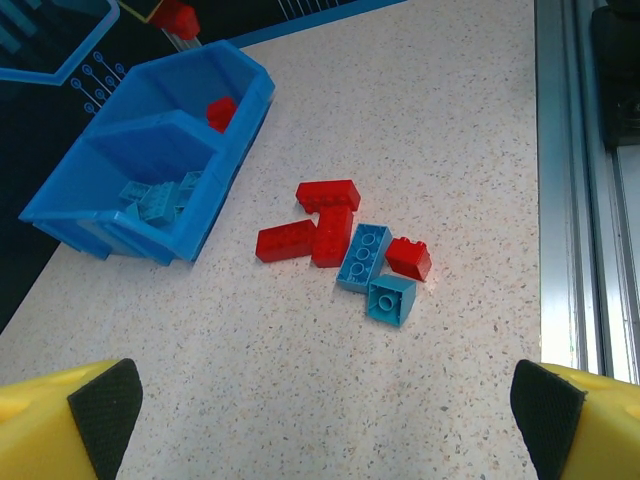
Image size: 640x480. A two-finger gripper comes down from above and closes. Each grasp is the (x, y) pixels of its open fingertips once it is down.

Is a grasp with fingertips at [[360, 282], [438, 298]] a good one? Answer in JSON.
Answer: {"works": true}

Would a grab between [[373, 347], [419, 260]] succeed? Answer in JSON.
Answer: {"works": false, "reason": "blocked"}

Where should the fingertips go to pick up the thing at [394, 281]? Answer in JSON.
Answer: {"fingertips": [[359, 287], [431, 318]]}

